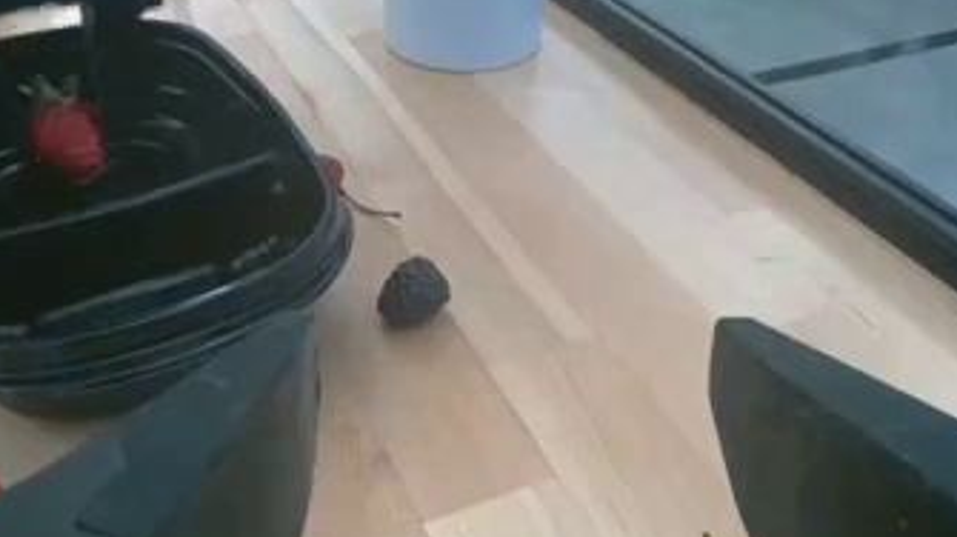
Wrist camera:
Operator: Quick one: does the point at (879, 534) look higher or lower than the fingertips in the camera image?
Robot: Lower.
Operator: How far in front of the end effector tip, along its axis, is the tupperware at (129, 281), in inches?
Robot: About 9.2 inches.
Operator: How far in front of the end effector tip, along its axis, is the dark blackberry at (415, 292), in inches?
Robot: About 8.7 inches.
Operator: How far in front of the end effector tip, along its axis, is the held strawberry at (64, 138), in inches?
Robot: About 11.1 inches.
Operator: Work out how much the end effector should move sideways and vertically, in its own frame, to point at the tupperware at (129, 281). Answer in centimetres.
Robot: 12.6 centimetres left, 9.4 centimetres down.
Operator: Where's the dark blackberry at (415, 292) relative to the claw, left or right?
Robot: Left.
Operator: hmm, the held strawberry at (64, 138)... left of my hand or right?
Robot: Left.
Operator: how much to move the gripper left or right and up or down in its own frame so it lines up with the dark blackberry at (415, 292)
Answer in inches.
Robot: 0.6 inches left, 3.6 inches down.
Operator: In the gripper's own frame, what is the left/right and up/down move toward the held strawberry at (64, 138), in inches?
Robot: 6.4 inches left, 2.0 inches down.
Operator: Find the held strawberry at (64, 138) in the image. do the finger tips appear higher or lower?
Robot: Lower.
